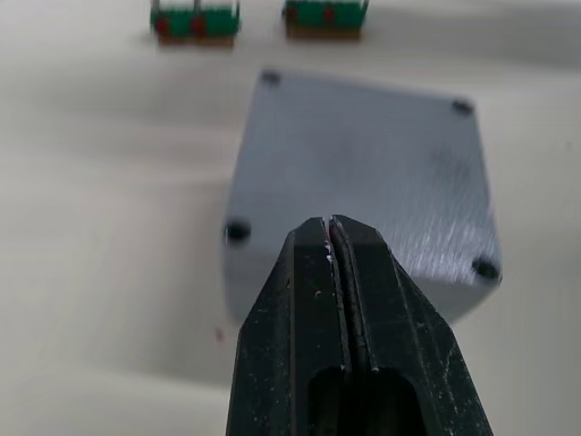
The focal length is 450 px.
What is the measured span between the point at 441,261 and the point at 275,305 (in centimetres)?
7.1

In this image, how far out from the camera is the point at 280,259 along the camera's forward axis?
0.259 ft

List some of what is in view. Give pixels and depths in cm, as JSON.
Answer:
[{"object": "lid", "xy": [365, 167], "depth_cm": 13.6}]

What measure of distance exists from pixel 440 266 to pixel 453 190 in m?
0.02

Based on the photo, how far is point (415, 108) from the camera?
0.495 feet

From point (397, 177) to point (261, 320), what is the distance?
3.22 inches

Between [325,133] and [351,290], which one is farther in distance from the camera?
[325,133]

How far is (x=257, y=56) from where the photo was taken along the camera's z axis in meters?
0.24

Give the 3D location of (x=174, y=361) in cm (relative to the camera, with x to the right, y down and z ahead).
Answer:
(-3.9, 4.8, 15.2)

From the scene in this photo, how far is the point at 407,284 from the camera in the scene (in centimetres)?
7.0

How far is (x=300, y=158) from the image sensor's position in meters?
0.14

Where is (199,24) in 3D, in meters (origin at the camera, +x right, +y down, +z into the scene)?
(-0.051, -0.107, 0.240)

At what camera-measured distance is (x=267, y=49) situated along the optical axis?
247mm

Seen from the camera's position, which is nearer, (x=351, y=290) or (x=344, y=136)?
(x=351, y=290)

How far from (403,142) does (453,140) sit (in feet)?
0.05

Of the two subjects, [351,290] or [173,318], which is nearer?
[351,290]

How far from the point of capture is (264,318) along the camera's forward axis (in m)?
0.07

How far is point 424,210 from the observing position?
5.09 inches
